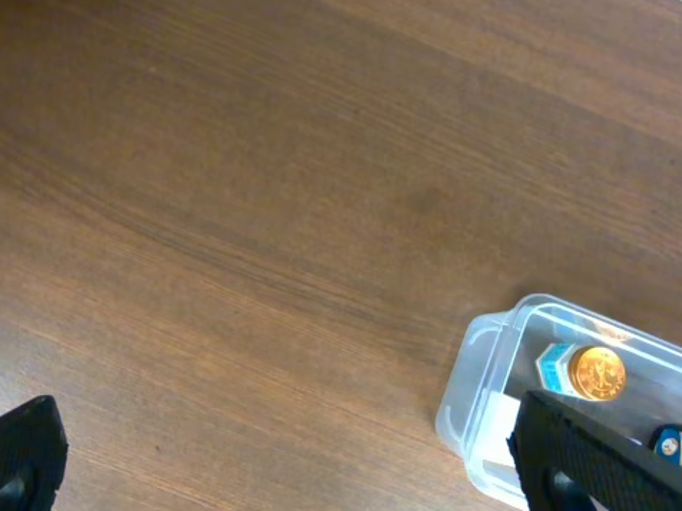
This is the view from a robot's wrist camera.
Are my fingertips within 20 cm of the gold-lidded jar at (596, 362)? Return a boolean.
False
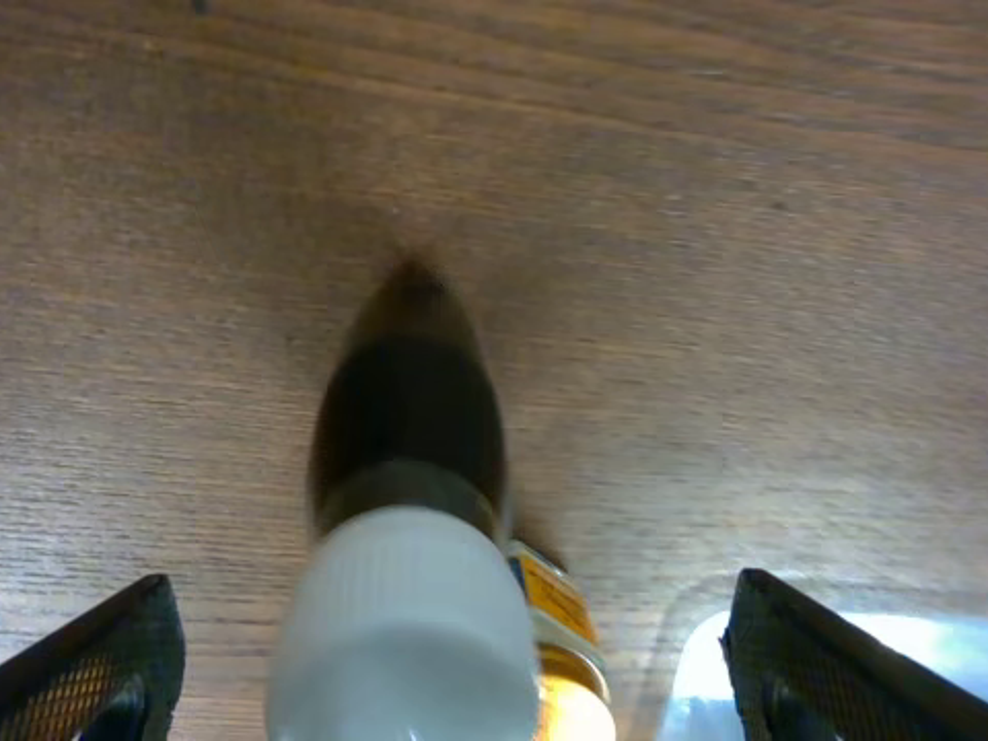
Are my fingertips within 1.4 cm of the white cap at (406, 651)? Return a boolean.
False
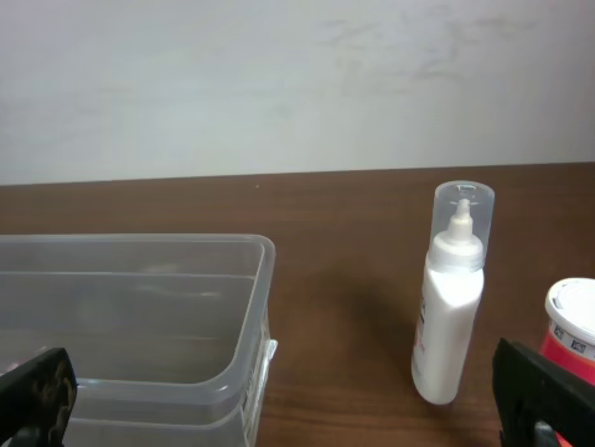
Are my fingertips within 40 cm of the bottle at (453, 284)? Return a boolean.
True
